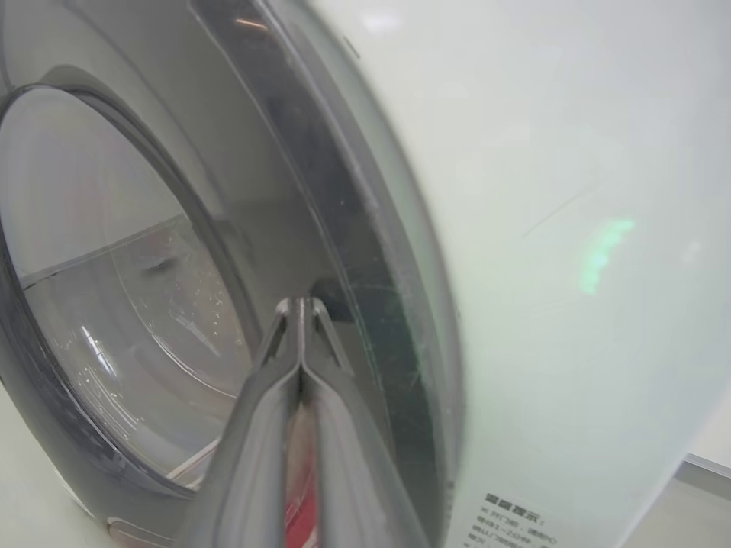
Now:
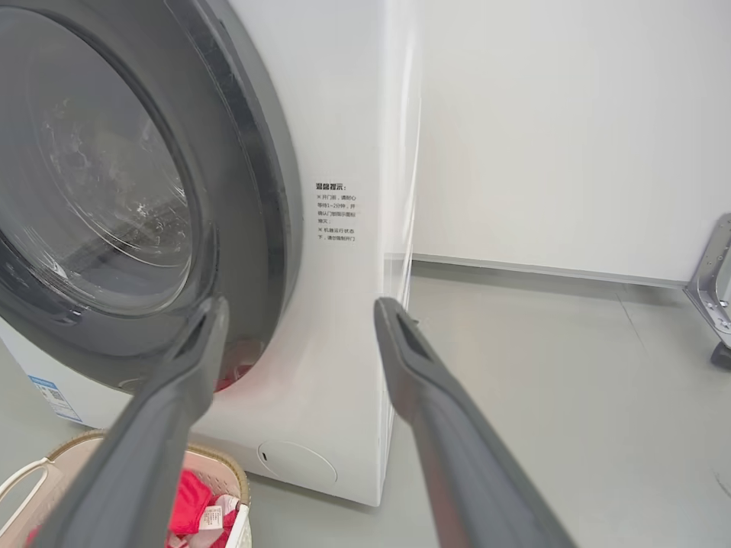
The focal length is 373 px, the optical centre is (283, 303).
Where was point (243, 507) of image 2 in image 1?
out of view
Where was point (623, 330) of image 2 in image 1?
out of view
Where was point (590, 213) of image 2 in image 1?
out of view
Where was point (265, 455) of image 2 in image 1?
out of view
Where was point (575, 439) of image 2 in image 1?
out of view
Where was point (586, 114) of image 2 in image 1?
out of view
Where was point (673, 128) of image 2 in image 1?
out of view
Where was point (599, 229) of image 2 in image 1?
out of view
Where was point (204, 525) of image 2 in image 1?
out of view
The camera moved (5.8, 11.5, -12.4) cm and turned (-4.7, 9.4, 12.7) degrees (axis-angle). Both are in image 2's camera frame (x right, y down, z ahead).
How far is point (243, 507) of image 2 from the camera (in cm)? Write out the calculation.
Same point in image 1: out of view, so can't triangulate
Depth by eye ≈ 38.2 cm
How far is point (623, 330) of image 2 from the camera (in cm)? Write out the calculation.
Same point in image 1: out of view, so can't triangulate
Depth by eye ≈ 70.7 cm
